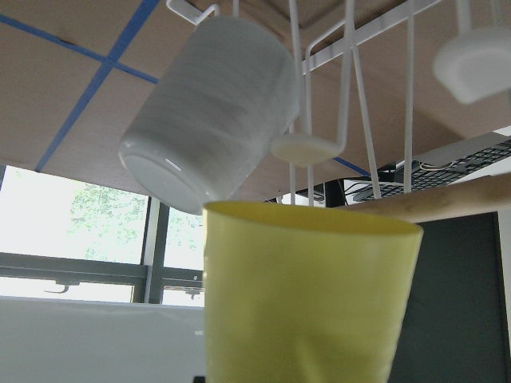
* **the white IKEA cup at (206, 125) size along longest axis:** 98 millimetres.
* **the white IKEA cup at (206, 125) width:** 61 millimetres.
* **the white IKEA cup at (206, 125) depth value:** 160 millimetres.
